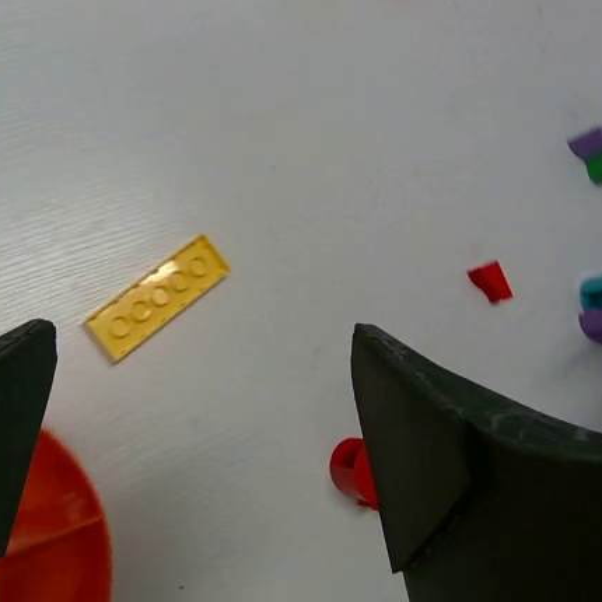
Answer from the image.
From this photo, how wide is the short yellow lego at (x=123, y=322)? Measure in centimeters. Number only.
3.2
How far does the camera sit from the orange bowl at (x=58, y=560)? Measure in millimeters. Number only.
235
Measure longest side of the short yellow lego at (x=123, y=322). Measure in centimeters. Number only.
9.6
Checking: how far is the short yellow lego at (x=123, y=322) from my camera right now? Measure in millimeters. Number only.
339
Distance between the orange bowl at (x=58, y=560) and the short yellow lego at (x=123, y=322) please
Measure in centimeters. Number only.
14.0
